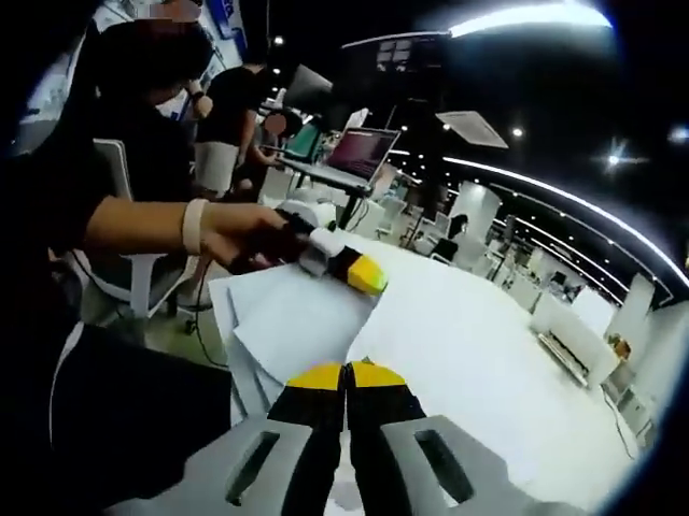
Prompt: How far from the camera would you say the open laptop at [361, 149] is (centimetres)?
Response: 82.6 centimetres

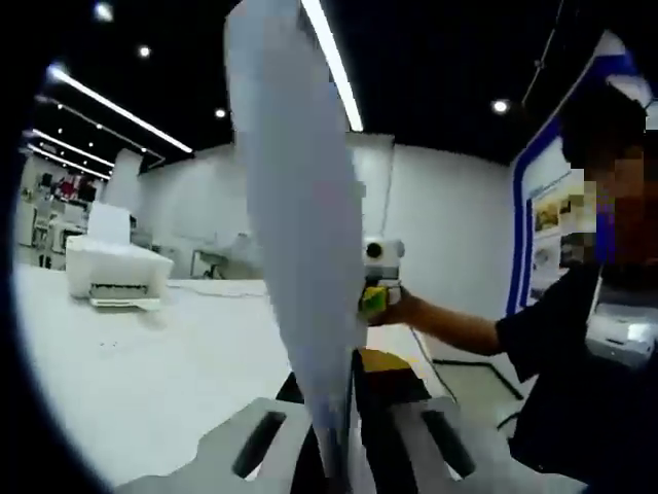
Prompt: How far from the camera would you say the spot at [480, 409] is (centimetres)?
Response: 104.8 centimetres

